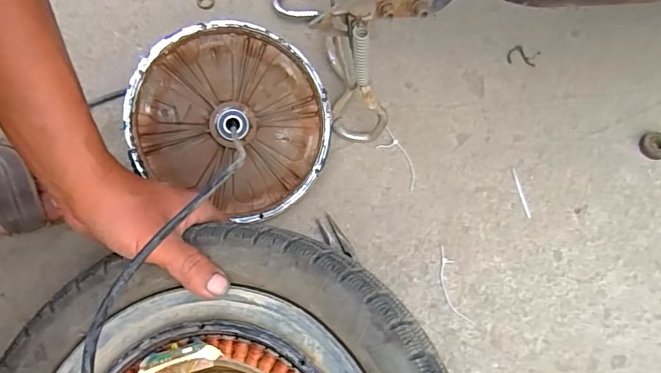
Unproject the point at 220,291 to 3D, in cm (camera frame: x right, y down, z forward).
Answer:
(-8.0, 7.6, 33.0)

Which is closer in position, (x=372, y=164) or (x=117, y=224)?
(x=117, y=224)

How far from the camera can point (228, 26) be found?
47.9 cm

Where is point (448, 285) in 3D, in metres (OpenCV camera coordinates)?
(0.130, 0.108, 0.497)

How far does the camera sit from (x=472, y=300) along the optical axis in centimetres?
49.1

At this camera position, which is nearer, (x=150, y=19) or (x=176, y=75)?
(x=176, y=75)

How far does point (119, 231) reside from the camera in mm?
320

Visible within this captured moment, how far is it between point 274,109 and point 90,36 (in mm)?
270

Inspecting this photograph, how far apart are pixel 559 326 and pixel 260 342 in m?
0.33

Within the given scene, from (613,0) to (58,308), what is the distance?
0.42 metres

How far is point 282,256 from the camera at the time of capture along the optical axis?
33.7 cm

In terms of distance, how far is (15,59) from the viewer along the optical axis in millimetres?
288

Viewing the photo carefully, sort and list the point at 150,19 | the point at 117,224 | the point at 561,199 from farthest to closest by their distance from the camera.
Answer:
the point at 150,19 > the point at 561,199 > the point at 117,224

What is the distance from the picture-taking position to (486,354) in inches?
18.58

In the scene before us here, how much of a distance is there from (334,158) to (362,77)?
5.33 inches

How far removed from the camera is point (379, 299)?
32.2 centimetres

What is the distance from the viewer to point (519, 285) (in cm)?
49.8

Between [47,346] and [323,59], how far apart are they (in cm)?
43.7

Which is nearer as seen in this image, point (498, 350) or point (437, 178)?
point (498, 350)

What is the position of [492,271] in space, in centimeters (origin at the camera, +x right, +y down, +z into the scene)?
(18.0, 9.5, 50.3)

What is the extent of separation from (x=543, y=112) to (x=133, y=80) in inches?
19.01

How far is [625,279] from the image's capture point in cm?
50.0

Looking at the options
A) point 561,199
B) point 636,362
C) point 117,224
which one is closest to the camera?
point 117,224
